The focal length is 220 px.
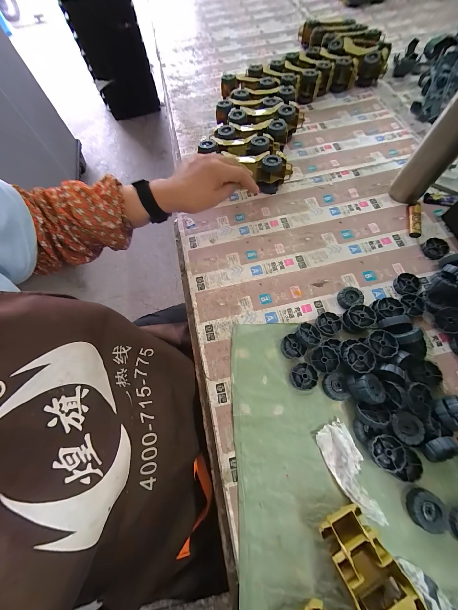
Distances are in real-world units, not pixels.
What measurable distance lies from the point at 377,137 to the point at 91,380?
78.4 cm

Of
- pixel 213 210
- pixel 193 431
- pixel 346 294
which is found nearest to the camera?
pixel 193 431

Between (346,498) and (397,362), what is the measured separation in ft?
0.60

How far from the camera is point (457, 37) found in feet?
2.10

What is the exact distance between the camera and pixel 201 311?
0.39 meters

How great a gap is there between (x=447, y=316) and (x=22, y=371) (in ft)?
1.71

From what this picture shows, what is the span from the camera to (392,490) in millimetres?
281

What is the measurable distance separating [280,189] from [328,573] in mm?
609

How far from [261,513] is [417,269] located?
0.45 m

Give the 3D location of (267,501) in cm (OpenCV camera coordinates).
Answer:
(4.8, 24.6, 28.0)

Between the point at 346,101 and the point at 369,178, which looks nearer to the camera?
the point at 369,178

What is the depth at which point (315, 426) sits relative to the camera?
1.010ft

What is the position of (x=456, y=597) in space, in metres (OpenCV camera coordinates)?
(0.243, 0.313, 0.239)

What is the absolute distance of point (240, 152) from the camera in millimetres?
494

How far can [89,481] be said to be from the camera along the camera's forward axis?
0.601ft

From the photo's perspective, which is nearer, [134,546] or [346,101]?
[134,546]

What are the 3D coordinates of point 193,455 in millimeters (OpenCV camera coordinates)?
(-54, 226, 336)

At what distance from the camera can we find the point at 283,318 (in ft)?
1.24

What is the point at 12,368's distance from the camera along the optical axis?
16.8cm

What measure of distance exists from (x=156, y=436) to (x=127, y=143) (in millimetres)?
2401

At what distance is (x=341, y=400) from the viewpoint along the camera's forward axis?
31.4cm

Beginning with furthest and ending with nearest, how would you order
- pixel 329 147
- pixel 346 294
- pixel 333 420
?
pixel 329 147 → pixel 346 294 → pixel 333 420

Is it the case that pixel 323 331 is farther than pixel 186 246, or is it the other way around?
pixel 186 246
